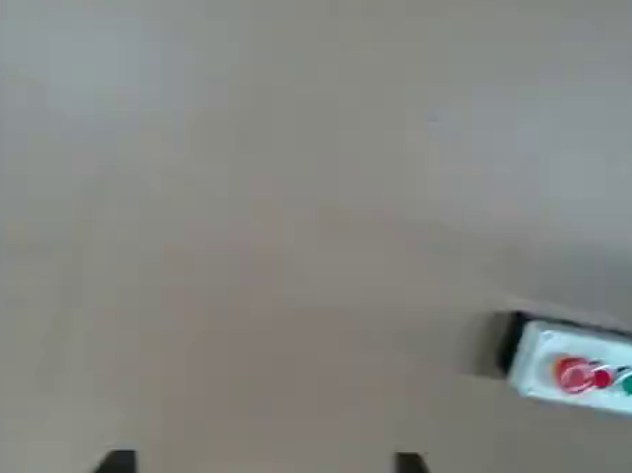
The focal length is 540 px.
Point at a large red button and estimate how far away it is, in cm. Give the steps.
Pixel: (574, 372)
Edge pixels: (574, 357), (574, 393)
Size in pixels = 393 - 357 = 36 px
Actual size ≈ 3.5 cm
Distance = focal length × actual size / size in pixels = 540 × 3.5 / 36 = 52.5 cm
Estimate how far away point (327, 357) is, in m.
0.59
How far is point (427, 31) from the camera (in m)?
0.50
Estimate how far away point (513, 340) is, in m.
0.57
